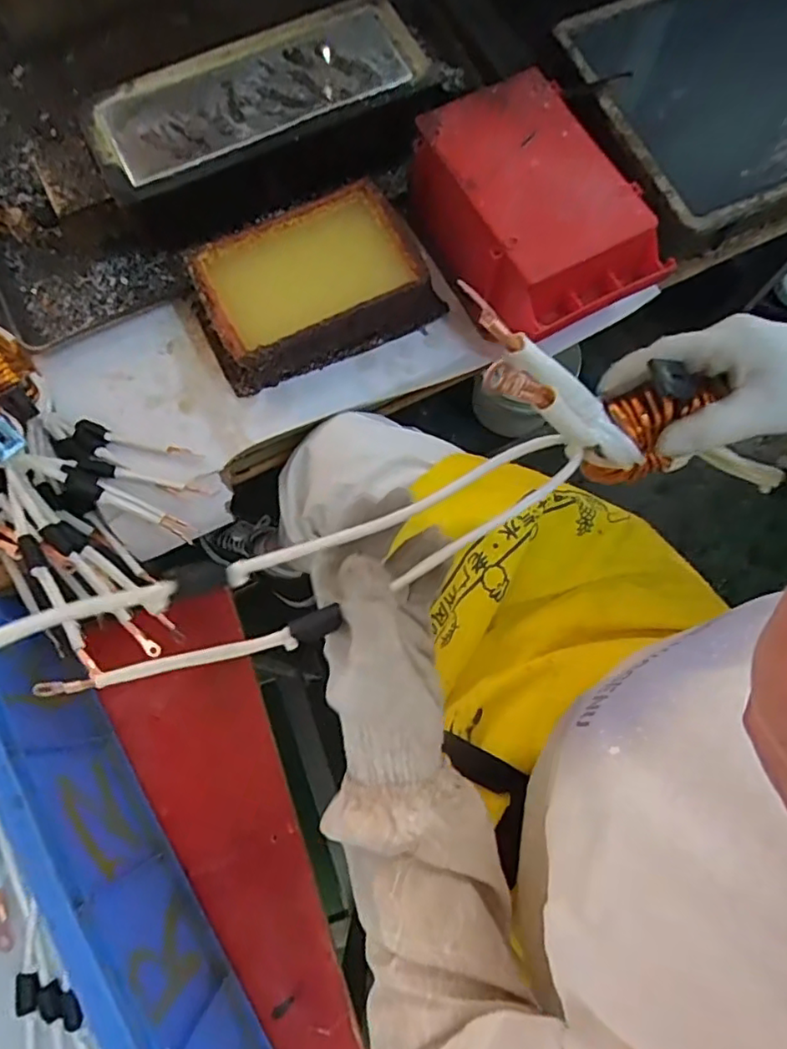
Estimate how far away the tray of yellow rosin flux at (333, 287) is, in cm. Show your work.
Endpoints: (204, 334), (417, 245)
Physical span ~ 22.5 cm
Span in the image = sqrt((417 - 204)**2 + (334 - 245)**2) = 231 px
Focal length ~ 610 px
Depth = focal length * physical span / span in the image = 610 * 22.5 / 231 = 59.4 cm
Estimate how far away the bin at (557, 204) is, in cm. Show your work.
Endpoints: (470, 94), (584, 318)
Physical span ~ 23.7 cm
Span in the image = sqrt((584 - 470)**2 + (318 - 94)**2) = 251 px
Depth = focal length * physical span / span in the image = 610 * 23.7 / 251 = 57.6 cm
